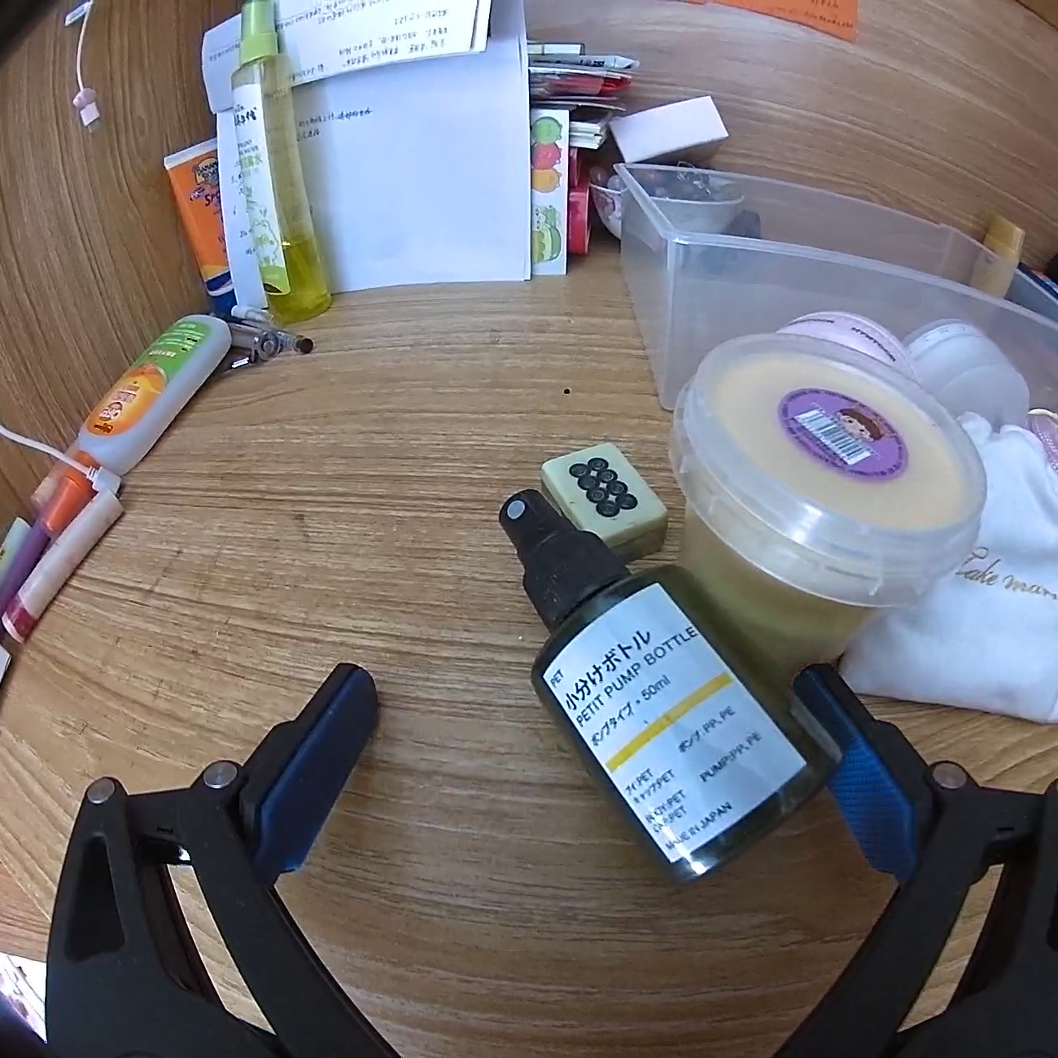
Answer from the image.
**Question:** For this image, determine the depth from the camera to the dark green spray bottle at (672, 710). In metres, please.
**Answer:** About 0.074 meters.

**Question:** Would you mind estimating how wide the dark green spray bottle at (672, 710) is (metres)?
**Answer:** About 0.034 meters.

